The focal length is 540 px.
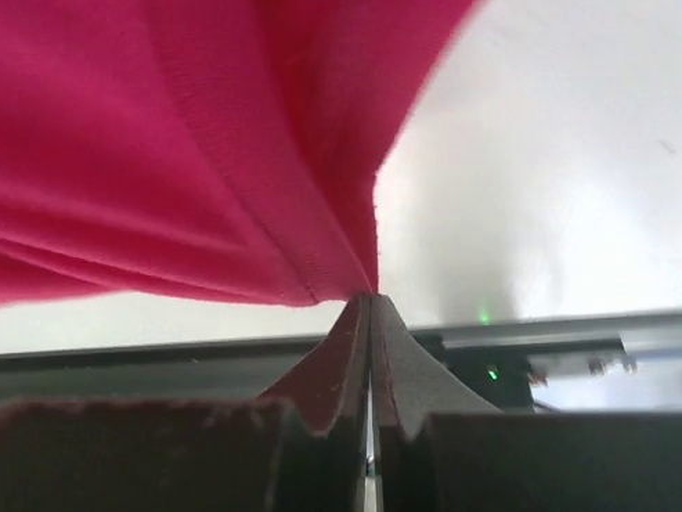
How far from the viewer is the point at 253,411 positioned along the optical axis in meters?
0.034

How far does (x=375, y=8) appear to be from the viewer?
12.2 cm

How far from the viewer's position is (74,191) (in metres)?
0.173

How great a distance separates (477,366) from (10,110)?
13.31 inches

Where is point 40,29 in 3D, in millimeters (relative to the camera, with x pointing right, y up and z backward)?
(-68, 52, -125)

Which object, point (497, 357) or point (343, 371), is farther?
point (497, 357)

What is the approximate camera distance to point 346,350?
101 mm

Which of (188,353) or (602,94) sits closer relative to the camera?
(602,94)

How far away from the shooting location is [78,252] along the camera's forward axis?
195mm

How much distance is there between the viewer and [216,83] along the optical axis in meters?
0.133

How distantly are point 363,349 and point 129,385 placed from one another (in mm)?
391

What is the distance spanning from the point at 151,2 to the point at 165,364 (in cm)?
32.6

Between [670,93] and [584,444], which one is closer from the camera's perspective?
[584,444]

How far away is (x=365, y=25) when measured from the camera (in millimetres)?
125

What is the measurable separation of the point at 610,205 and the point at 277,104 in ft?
0.509

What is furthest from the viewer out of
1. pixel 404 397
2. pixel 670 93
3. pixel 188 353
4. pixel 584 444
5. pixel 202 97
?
pixel 188 353

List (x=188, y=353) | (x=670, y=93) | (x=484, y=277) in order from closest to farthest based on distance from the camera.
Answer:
(x=670, y=93) < (x=484, y=277) < (x=188, y=353)

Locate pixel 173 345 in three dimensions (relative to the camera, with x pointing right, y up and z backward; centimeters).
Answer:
(-11.1, -5.9, -36.9)

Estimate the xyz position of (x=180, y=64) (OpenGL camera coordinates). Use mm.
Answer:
(-38, 46, -129)

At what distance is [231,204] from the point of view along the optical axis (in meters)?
0.173

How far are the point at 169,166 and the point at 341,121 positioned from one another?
0.053 m

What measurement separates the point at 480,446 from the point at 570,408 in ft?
1.935

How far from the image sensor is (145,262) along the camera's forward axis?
0.645ft
